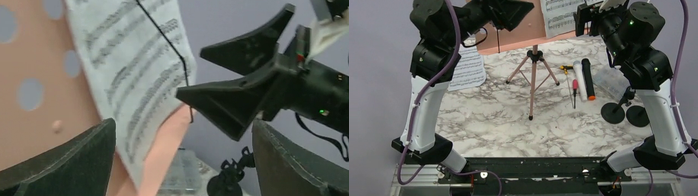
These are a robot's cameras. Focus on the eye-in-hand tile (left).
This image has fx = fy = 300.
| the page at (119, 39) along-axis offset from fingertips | 0.130 meters. |
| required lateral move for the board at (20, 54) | Left. |
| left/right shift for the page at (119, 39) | 0.064 meters left. |
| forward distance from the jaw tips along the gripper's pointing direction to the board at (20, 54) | 0.042 meters. |
